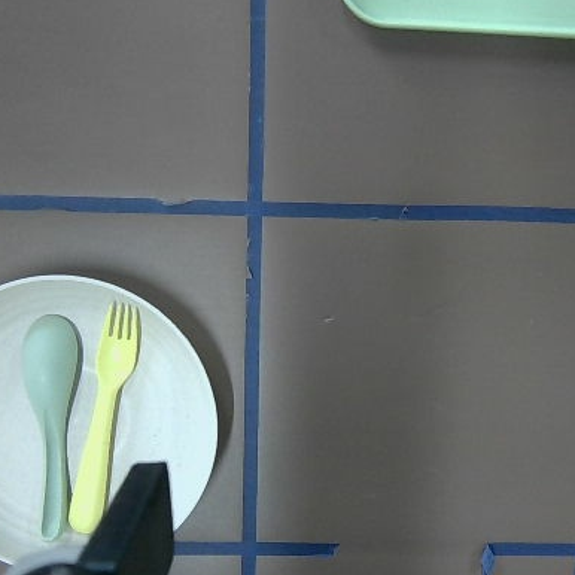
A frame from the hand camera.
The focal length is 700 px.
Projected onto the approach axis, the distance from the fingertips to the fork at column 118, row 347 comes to 29 cm.
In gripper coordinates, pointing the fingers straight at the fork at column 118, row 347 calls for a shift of 16 cm to the left and 5 cm down.
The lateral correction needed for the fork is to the left.
